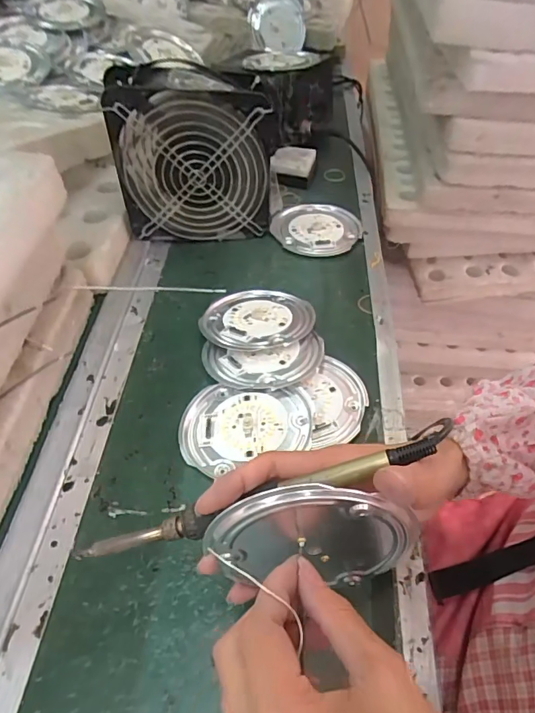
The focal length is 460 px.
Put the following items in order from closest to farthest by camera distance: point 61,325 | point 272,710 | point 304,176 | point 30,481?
1. point 272,710
2. point 30,481
3. point 61,325
4. point 304,176

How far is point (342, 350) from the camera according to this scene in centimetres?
42.7

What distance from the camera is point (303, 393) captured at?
1.272 ft

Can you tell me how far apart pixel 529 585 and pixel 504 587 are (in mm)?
19

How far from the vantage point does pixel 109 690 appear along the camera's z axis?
252mm

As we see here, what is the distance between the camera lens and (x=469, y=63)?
51.7 centimetres

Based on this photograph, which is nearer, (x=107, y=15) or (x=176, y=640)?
(x=176, y=640)

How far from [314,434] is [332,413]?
27 millimetres

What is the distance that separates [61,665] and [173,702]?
0.070m

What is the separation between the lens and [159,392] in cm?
40.6

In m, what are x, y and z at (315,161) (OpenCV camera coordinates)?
(0.073, -0.264, 0.665)

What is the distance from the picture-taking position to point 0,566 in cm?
30.4

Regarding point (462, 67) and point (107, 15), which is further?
point (107, 15)

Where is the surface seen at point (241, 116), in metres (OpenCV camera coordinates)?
(-0.020, -0.222, 0.468)

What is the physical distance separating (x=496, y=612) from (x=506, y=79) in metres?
0.553

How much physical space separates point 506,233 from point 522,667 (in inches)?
22.76

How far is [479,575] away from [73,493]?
1.092 feet

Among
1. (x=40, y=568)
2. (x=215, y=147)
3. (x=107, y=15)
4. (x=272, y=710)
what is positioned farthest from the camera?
(x=107, y=15)

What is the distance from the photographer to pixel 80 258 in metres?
0.483

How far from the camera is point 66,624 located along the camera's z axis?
279mm

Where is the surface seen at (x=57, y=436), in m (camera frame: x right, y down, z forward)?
(-0.159, 0.066, 0.373)

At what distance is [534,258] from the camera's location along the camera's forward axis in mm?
753

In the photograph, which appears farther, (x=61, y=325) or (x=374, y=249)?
(x=374, y=249)
